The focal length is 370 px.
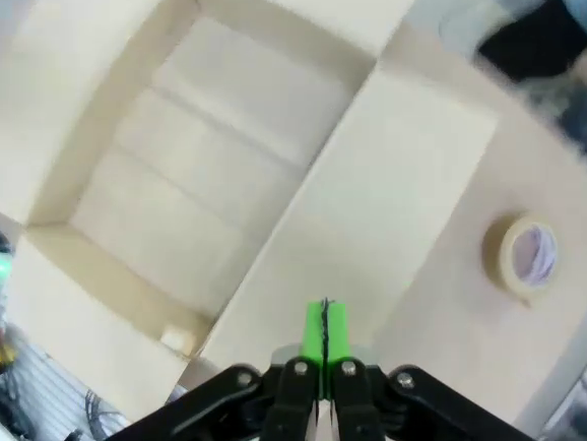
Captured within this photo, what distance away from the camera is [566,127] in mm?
938

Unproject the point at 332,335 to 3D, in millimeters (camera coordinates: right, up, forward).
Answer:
(13, -39, 117)

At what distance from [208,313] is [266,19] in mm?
355

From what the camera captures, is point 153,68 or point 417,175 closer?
point 417,175

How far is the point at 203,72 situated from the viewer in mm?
428

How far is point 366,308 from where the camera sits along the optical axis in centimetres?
30.6

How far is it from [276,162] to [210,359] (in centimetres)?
23.5

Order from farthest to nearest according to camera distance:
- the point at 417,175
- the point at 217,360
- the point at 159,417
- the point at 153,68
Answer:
the point at 153,68 → the point at 217,360 → the point at 417,175 → the point at 159,417

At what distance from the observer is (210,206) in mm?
430

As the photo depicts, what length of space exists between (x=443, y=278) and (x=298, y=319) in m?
0.210

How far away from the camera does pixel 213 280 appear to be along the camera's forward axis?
0.431m

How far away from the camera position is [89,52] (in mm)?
327

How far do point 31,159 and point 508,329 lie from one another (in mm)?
640

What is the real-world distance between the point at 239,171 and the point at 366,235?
7.26 inches

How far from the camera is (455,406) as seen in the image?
81mm

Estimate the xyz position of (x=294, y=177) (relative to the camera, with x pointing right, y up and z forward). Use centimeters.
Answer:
(0.0, 5.1, 42.8)

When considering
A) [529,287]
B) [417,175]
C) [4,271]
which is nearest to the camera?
[417,175]

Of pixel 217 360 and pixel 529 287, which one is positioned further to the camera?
pixel 529 287

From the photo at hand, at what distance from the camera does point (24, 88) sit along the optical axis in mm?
323

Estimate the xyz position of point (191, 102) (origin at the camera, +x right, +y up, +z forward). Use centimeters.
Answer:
(-12.9, 14.9, 42.8)

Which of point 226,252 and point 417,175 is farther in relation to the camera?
point 226,252

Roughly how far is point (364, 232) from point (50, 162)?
0.338 metres

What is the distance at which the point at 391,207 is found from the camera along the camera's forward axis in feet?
1.023
